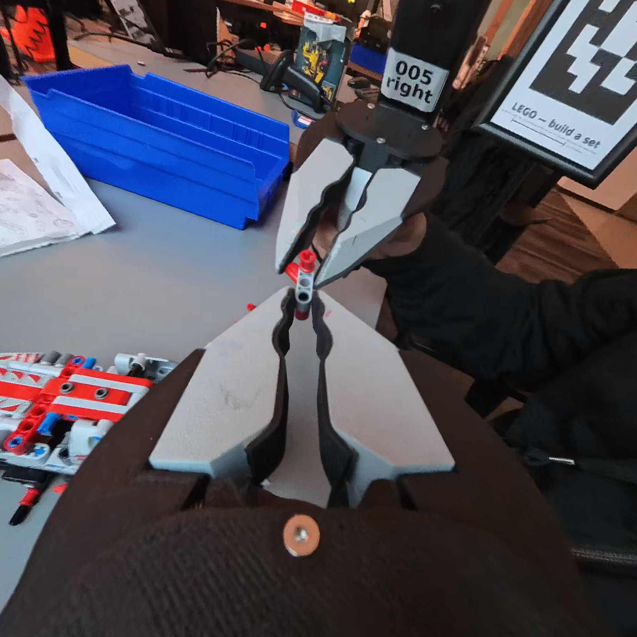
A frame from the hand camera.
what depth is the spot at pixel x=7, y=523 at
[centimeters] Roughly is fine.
17 centimeters.

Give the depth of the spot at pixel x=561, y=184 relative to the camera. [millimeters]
4767 millimeters.

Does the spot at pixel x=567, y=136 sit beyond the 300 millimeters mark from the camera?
Yes.

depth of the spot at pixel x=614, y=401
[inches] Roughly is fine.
10 inches.

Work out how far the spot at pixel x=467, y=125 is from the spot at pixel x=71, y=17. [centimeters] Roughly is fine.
391 centimeters.

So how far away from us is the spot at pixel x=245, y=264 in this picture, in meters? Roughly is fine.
0.40 meters.

